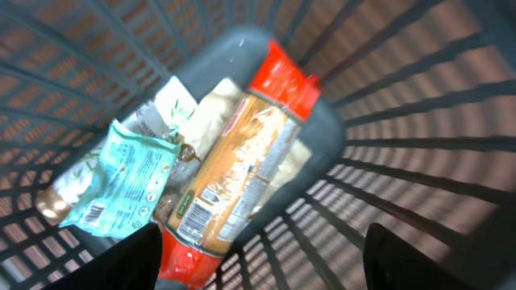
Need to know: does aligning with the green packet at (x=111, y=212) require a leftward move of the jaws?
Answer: Yes
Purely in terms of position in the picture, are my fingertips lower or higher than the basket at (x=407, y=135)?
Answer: Lower
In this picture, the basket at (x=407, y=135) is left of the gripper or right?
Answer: Right
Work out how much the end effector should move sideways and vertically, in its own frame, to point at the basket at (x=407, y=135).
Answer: Right 13.7cm, down 2.6cm
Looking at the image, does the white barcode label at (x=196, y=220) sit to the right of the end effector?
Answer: No
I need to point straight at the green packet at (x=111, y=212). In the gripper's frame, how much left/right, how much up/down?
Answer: Left 16.3cm, down 12.2cm
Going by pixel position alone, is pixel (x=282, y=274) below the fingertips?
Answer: Yes
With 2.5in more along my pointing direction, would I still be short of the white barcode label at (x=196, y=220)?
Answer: Yes
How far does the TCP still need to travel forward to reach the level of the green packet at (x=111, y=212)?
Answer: 15.4cm
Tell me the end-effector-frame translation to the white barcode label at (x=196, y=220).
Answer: Left 7.0cm, down 13.2cm, forward 15.5cm
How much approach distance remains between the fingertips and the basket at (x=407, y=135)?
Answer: 15.0cm
